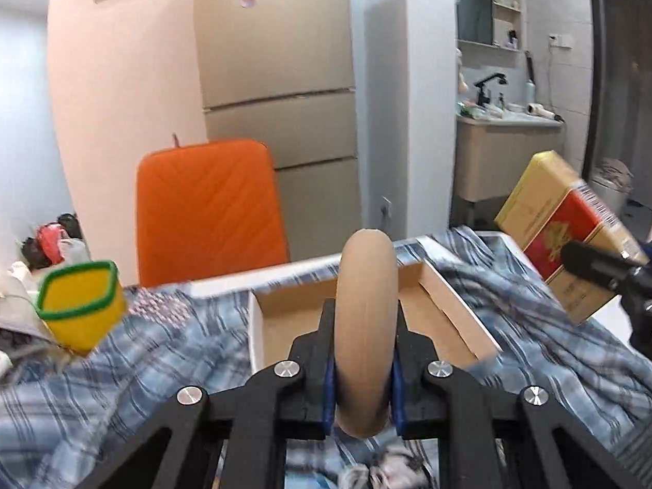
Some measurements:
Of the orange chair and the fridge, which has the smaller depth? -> The orange chair, it seems.
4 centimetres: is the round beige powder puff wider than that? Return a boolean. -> false
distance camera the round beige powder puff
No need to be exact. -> Roughly 8 centimetres from the viewpoint.
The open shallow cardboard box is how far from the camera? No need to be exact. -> Somewhere near 38 centimetres.
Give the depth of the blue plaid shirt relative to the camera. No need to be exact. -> 23 centimetres or so.
